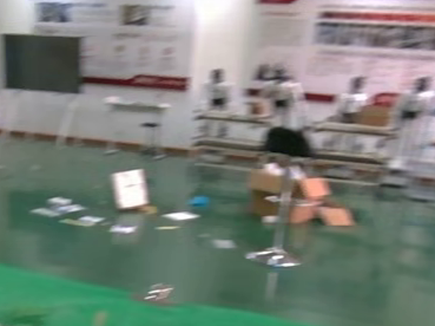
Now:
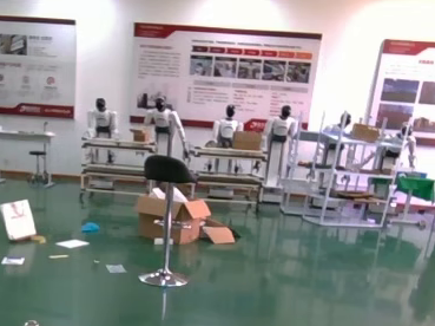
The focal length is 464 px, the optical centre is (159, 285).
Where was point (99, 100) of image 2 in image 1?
[216, 72]
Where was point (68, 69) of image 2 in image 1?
[186, 39]
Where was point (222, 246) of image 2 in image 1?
[337, 228]
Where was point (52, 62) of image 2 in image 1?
[171, 32]
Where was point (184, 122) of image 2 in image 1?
[304, 95]
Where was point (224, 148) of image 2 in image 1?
[347, 123]
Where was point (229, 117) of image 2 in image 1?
[355, 90]
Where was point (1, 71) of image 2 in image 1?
[121, 42]
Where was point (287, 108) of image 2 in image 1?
[424, 79]
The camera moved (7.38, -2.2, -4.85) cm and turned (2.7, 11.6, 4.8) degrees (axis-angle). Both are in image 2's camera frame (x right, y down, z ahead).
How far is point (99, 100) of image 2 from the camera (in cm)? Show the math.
Same point in image 1: (216, 72)
Lens distortion: small
Corrected for the turn = (216, 72) rotated by (-2.7, -11.6, -4.8) degrees = (105, 98)
Shift in x = 105 − 99 = 6 px, too small to triangulate
Estimated depth ≈ 507.0 cm
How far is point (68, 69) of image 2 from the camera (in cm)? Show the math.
Same point in image 1: (186, 39)
Lens distortion: small
Corrected for the turn = (186, 39) rotated by (-2.7, -11.6, -4.8) degrees = (72, 66)
Shift in x = 72 − 68 = 4 px, too small to triangulate
Estimated depth ≈ 500.8 cm
